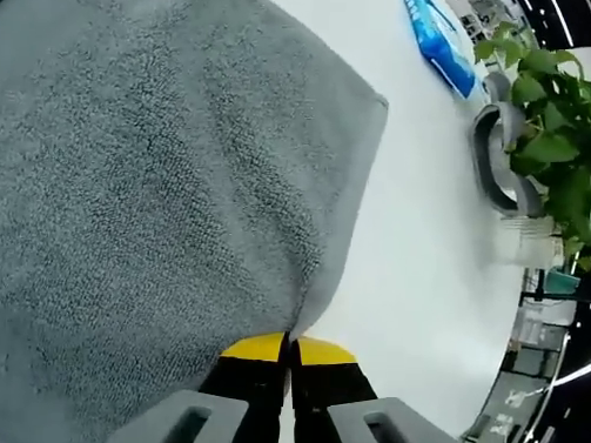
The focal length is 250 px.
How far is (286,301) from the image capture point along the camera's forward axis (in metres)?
0.120

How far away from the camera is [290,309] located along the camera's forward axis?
120 mm

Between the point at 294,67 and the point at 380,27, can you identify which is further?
the point at 380,27

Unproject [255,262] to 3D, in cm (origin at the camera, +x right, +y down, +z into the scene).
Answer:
(-1.8, 1.9, 11.2)

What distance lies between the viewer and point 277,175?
11.8cm

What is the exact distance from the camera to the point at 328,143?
0.448ft

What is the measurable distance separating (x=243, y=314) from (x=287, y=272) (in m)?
0.030

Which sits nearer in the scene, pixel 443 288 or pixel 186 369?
pixel 186 369

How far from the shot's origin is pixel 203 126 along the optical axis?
0.099 meters

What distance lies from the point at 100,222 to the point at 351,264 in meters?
0.129

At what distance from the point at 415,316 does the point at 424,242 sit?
64 mm

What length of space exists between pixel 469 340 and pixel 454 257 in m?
0.201

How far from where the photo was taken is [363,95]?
0.512ft

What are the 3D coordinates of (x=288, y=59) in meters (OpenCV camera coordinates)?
(-0.003, -0.096, 0.124)

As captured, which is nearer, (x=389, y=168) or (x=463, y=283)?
(x=389, y=168)

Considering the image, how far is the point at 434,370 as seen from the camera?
8.74 inches

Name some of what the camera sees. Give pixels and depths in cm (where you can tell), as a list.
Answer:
- leafy plant (556,118)
- table (415,223): 17.9 cm
- towel (133,153): 8.2 cm
- blue packet (438,26)

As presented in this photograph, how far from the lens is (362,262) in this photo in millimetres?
145
